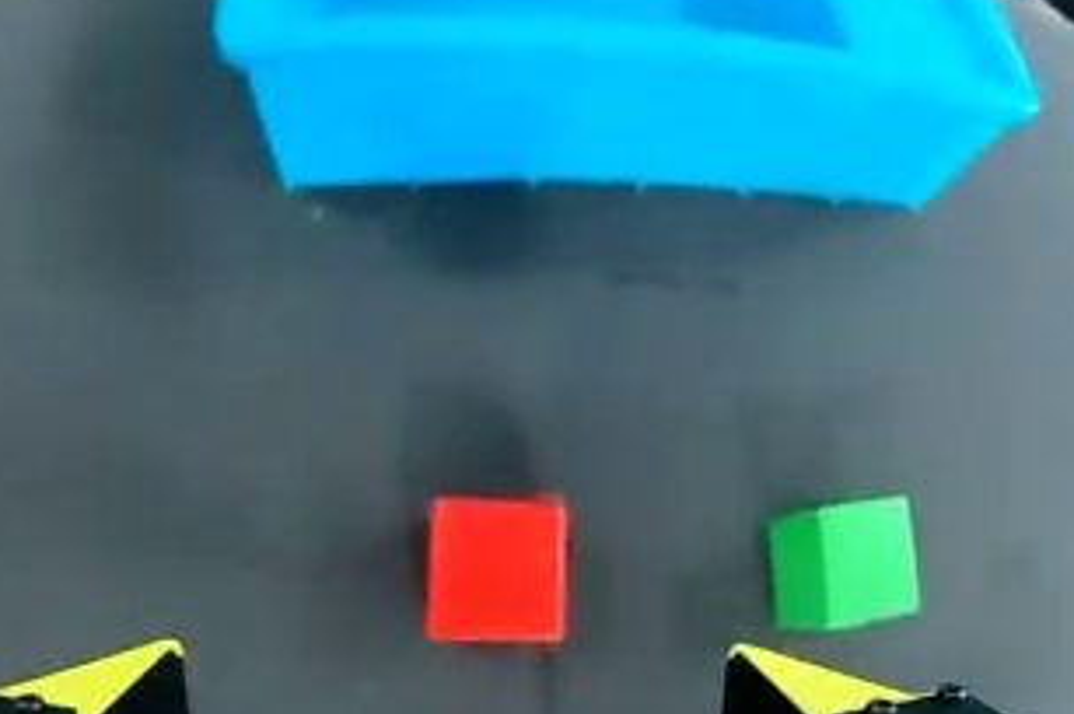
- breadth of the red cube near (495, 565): 31 mm
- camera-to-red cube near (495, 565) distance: 157 mm
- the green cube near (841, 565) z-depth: 159 mm
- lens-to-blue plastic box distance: 178 mm
